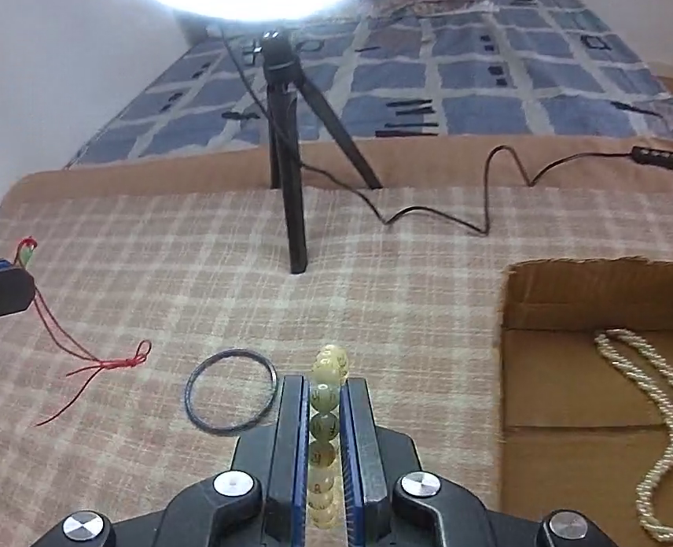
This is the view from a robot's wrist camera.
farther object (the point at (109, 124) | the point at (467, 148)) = the point at (109, 124)
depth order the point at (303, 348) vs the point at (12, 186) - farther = the point at (12, 186)
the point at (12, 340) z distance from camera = 40.1 centimeters
